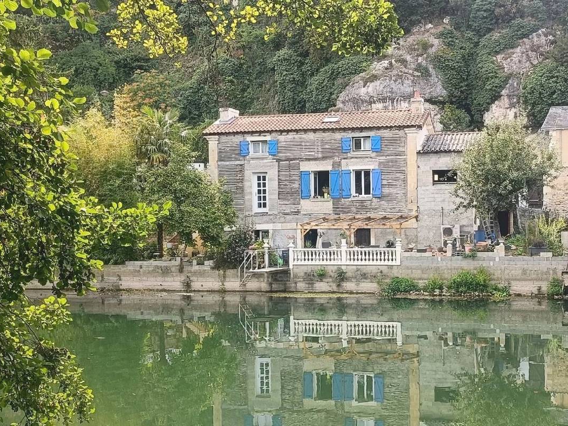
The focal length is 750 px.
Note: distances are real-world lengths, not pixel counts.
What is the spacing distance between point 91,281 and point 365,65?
147ft

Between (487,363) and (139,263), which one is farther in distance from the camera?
(139,263)

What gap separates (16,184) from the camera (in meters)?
4.37

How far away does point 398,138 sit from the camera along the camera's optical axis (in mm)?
30658

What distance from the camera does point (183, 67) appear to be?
5115 centimetres

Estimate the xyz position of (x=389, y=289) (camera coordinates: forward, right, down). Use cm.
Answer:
(2545, 358, 259)

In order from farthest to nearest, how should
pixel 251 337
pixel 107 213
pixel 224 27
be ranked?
pixel 251 337 > pixel 224 27 > pixel 107 213

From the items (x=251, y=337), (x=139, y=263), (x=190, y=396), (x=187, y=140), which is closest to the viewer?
(x=190, y=396)

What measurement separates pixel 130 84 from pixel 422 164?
78.3 ft

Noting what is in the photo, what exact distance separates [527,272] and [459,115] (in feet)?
77.3

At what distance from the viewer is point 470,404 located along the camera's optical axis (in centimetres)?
1330

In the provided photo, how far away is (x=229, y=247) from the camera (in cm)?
2817

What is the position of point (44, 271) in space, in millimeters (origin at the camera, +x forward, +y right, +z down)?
(4472, -1425, 351)

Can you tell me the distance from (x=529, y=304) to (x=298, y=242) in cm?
1069

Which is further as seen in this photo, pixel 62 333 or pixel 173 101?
pixel 173 101

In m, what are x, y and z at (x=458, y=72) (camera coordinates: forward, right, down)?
(48.04, 11.15, -8.98)

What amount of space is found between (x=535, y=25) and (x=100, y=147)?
33303 millimetres

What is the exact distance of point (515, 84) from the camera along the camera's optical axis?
154 feet

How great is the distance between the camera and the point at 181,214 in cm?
2744

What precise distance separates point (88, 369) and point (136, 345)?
3014mm

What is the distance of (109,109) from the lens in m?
46.5

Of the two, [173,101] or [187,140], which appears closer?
[187,140]

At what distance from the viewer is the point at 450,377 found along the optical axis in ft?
49.9
